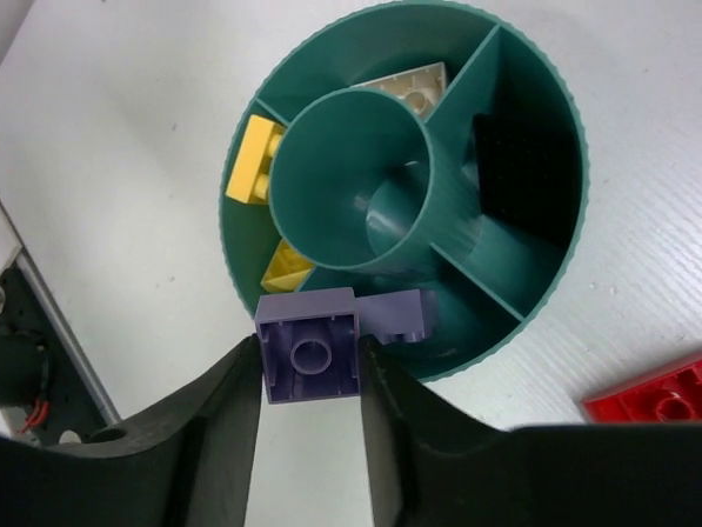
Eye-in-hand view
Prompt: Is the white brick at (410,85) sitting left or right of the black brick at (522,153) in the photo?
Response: left

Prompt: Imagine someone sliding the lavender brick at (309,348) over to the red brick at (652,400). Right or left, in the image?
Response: right

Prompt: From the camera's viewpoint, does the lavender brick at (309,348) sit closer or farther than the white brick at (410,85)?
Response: closer

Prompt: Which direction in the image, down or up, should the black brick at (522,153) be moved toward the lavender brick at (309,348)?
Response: down

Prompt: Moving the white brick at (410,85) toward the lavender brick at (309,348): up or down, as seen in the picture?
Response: down

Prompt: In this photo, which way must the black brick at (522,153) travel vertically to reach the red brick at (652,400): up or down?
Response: down

